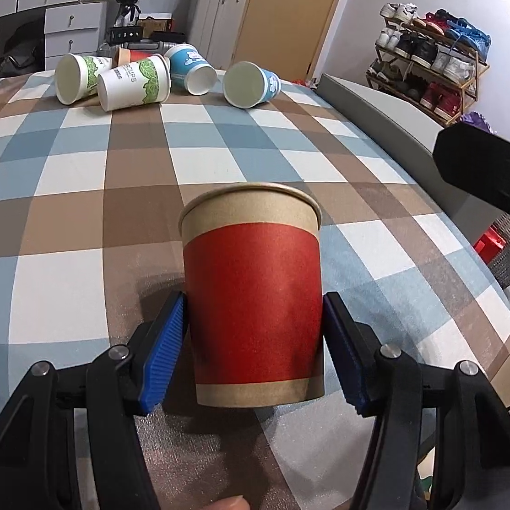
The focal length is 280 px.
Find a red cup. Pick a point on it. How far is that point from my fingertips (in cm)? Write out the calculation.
Where the fingertips would meet: pixel (254, 301), depth: about 13.1 cm
Red cup: pixel (250, 238), depth: about 10.3 cm
Ahead = object depth - fingertip depth = 10.3 - 13.1 = -2.8 cm
Right of the fingertips: about -0.1 cm
Down from the fingertips: about -3.1 cm
Distance = sqrt(ahead^2 + right^2 + down^2) = sqrt((-2.8)^2 + (-0.1)^2 + (-3.1)^2) = 4.2 cm
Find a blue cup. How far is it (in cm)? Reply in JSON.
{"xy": [191, 73], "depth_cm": 36.0}
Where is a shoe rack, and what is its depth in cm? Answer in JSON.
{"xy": [469, 91], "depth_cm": 98.8}
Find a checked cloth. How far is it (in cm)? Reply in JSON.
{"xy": [34, 242], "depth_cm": 14.9}
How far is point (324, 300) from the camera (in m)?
0.111
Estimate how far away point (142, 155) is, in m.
0.248
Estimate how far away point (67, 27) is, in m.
0.982
